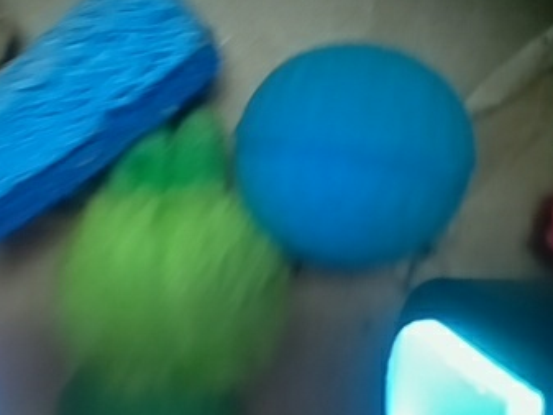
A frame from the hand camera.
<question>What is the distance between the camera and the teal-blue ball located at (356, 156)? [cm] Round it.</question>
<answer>9 cm</answer>
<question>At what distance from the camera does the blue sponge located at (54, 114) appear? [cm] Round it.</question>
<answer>9 cm</answer>
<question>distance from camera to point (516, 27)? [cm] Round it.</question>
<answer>12 cm</answer>
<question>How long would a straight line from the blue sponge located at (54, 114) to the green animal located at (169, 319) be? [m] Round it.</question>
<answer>0.04 m</answer>
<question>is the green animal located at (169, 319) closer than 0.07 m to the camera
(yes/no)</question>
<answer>No</answer>
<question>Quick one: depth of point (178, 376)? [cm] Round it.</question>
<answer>9 cm</answer>
